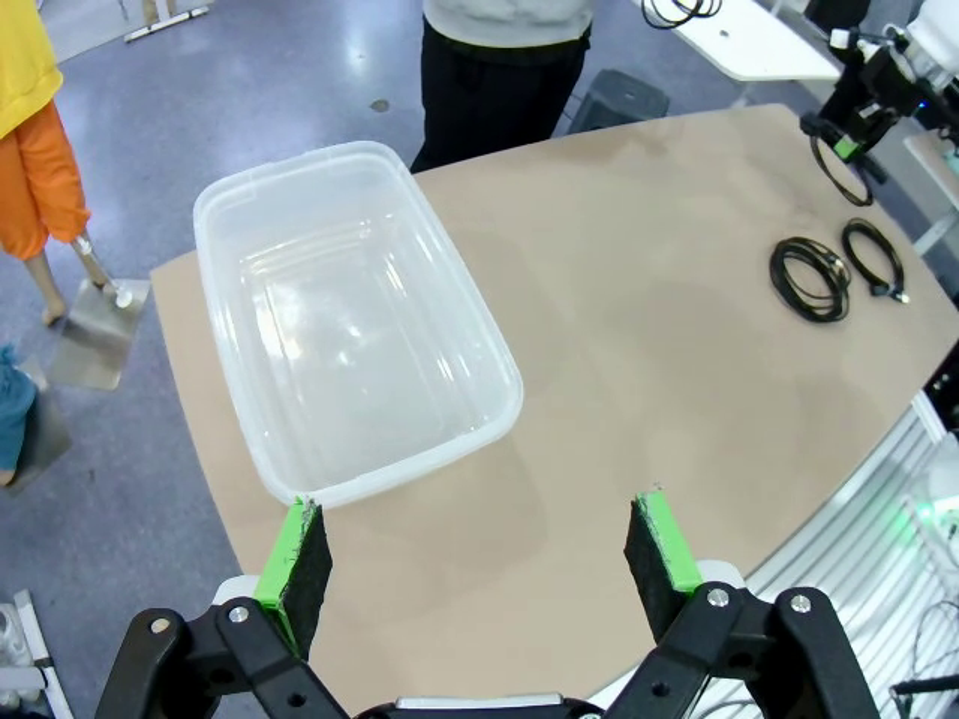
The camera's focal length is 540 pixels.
Query: the translucent white bin @ column 370, row 370 how wide
A rough figure will do.
Result: I'd estimate 212 mm.
Query: What distance is the translucent white bin @ column 370, row 370 from the camera at? A rough figure will do.
Result: It's roughly 516 mm from the lens.
